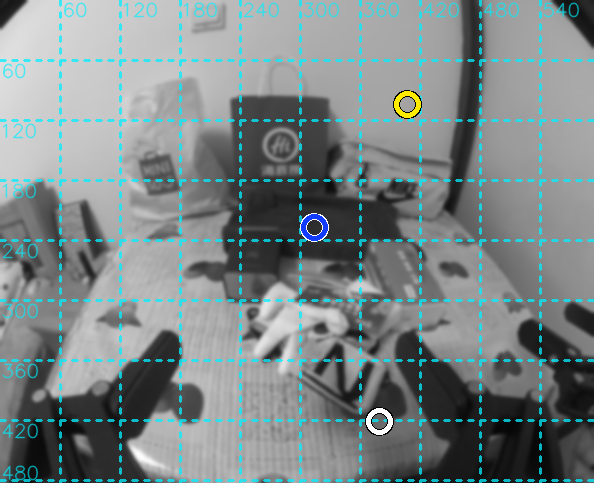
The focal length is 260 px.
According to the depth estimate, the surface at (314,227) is 22 inches from the camera.
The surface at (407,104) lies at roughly 26 inches from the camera.
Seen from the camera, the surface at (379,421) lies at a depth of 9 inches.
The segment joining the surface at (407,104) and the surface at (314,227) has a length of 20 inches.
